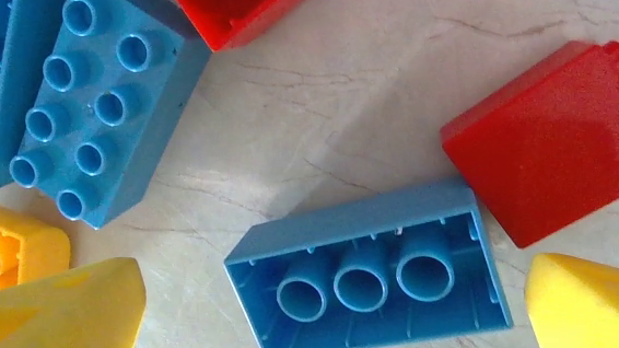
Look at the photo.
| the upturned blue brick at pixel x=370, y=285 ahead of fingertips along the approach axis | 1.0cm |
